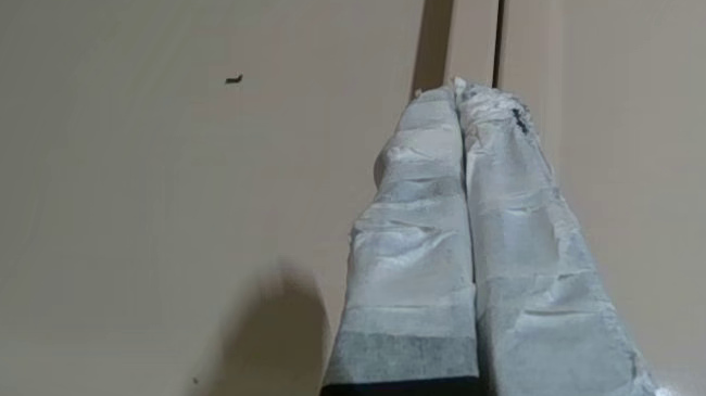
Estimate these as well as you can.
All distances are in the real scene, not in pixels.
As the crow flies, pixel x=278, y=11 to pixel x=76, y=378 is 5.6 in.
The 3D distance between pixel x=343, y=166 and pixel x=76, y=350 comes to 3.8 in.
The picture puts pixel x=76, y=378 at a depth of 8.3 in.
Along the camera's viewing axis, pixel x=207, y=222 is 9.1 in out.
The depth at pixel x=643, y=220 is 8.9 in.
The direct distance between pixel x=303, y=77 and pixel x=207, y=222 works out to 2.5 in.
